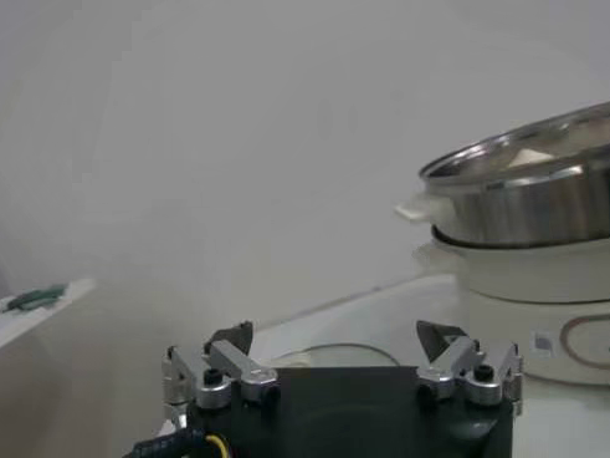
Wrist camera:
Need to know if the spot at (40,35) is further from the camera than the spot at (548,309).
Yep.
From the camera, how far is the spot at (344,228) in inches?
29.2
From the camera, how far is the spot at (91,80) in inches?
27.1
